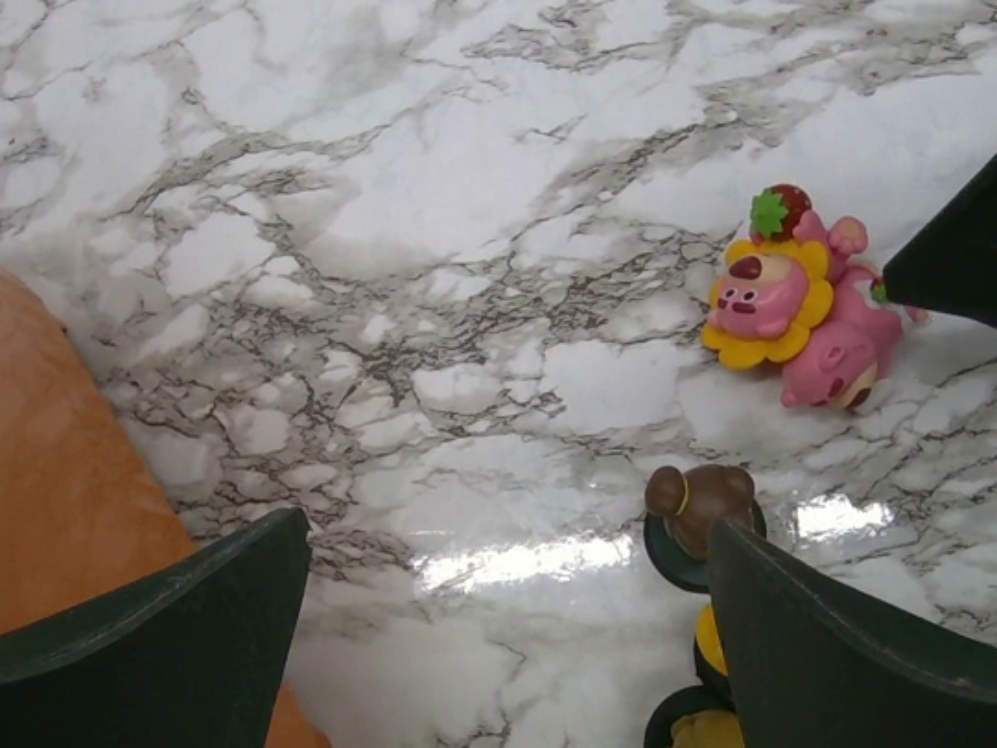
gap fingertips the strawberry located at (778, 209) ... 7.3 in
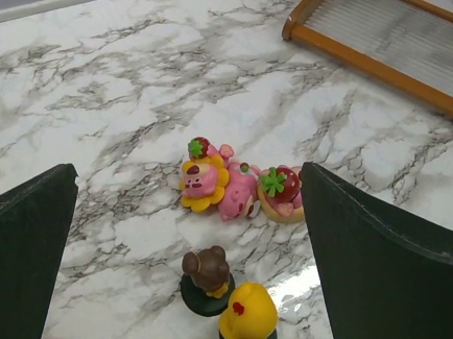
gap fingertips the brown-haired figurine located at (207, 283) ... 7.5 in
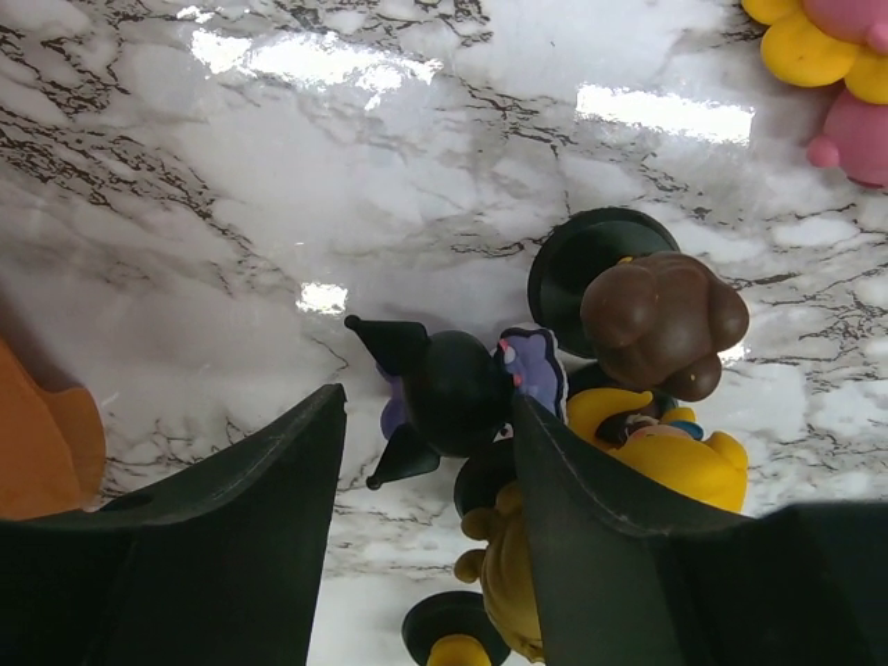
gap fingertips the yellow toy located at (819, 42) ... 5.1 in
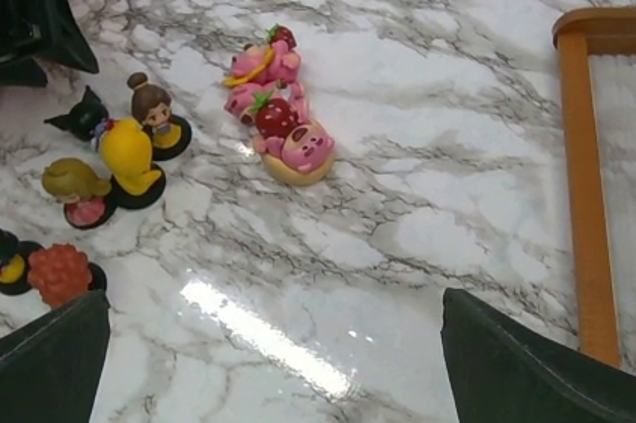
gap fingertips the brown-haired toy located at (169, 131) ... 14.0 in
